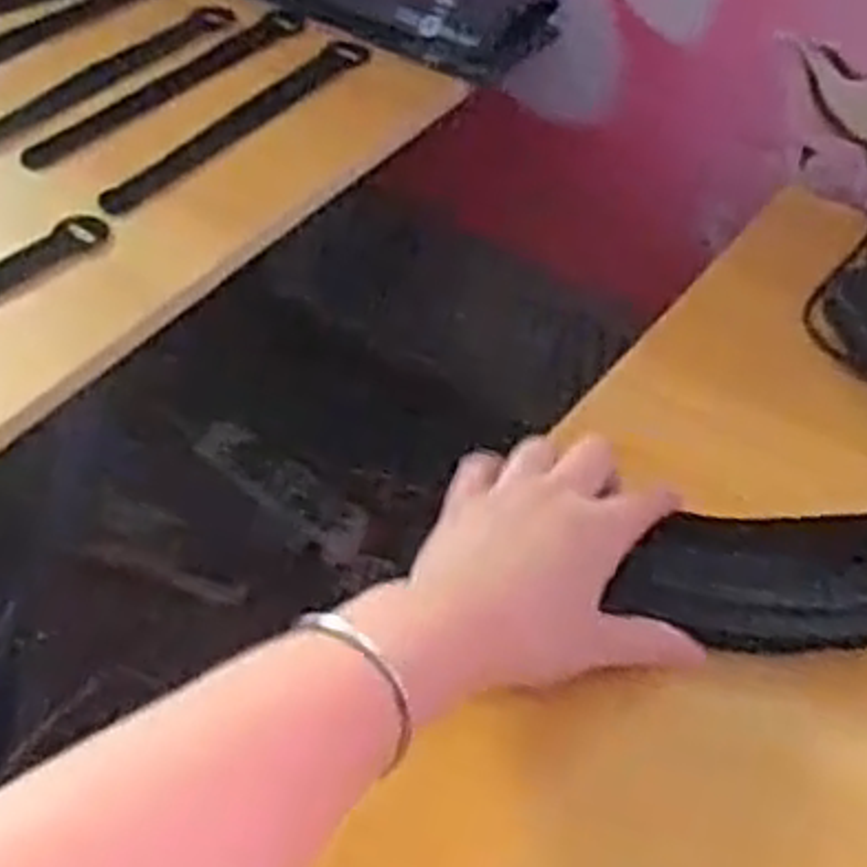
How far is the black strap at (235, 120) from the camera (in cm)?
73.6
